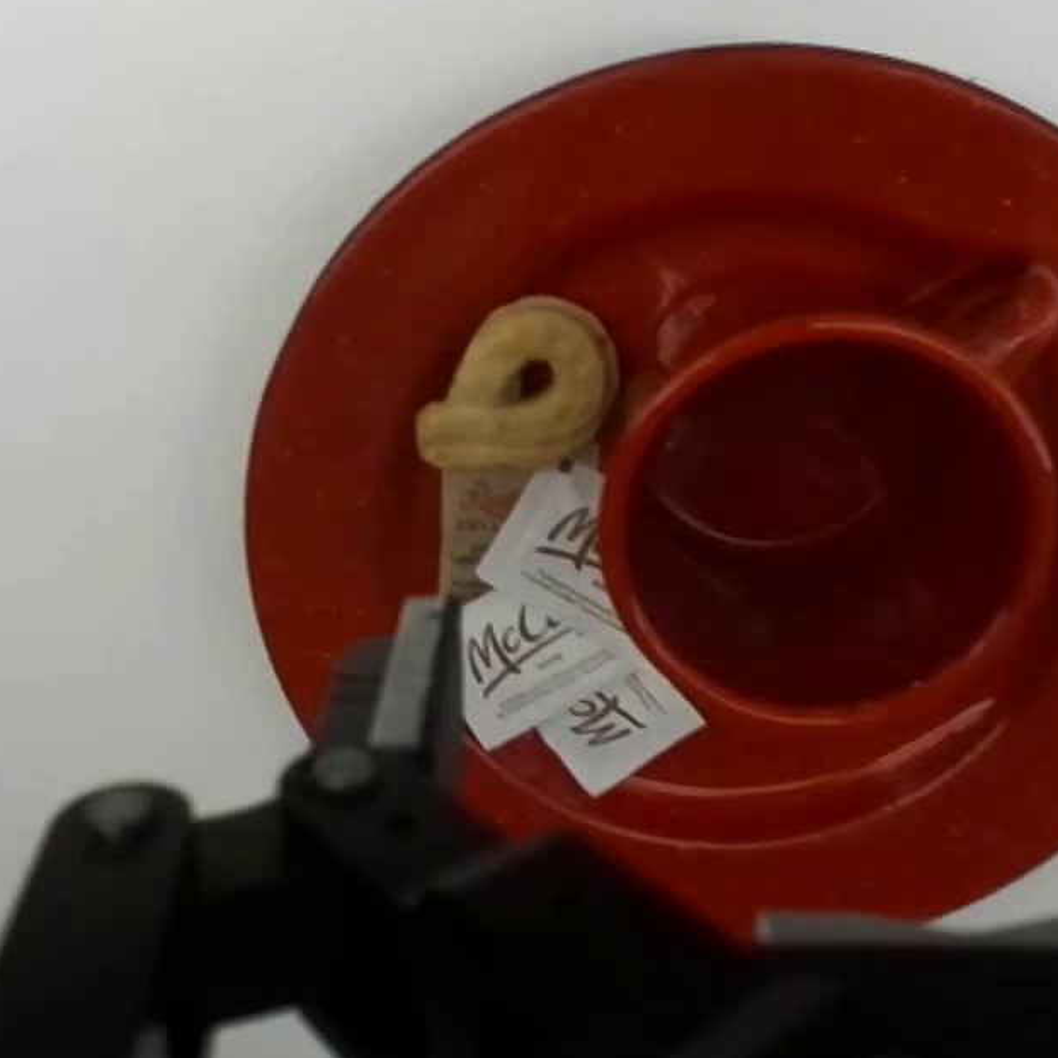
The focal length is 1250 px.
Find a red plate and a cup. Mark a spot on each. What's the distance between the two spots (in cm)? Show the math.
Red plate: pixel (800, 167), depth ≈ 29.7 cm
Cup: pixel (829, 504), depth ≈ 33.3 cm
Gap across the image ≈ 8.1 cm
Depth gap = 33.3 − 29.7 = 3.6 cm
Straight-line distance = √(gap across the image² + depth gap²) = √(8.1² + 3.6²) = 8.9 cm
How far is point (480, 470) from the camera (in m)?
0.33
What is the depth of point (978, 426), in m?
0.28
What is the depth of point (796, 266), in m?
0.32
